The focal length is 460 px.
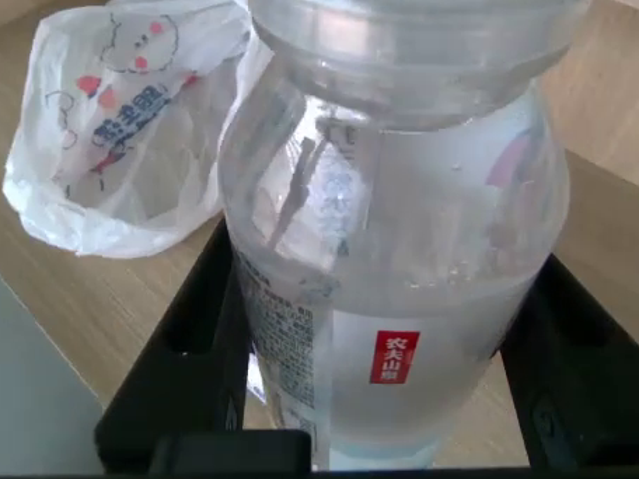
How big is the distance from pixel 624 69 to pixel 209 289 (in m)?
0.45

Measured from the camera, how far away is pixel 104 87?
52.2 cm

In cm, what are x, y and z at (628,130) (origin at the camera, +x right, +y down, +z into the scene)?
(29.5, -10.4, 43.0)

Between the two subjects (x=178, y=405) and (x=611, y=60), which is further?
(x=611, y=60)

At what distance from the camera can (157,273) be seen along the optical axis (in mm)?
429

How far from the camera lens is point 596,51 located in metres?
0.40

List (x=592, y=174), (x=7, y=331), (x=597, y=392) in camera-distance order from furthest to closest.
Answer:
(x=7, y=331) → (x=592, y=174) → (x=597, y=392)

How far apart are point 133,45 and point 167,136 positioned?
0.12m

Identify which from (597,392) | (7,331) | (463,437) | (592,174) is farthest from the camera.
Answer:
(7,331)

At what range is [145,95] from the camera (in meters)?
0.55

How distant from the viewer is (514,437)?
0.35 m

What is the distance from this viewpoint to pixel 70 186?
46.9 cm

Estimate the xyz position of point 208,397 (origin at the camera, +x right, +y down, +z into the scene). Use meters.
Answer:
(-0.018, 0.025, 0.074)

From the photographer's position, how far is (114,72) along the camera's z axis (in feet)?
1.76

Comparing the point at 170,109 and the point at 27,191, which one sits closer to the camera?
the point at 27,191

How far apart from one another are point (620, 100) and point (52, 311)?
0.55m

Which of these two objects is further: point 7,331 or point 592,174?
point 7,331

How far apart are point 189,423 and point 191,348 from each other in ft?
0.06

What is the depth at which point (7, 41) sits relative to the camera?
62.0cm

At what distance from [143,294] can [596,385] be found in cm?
40.3

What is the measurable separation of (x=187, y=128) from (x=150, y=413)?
0.50m

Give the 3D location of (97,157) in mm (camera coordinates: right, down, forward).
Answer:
(-243, -90, 503)

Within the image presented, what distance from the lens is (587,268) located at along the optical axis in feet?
1.41
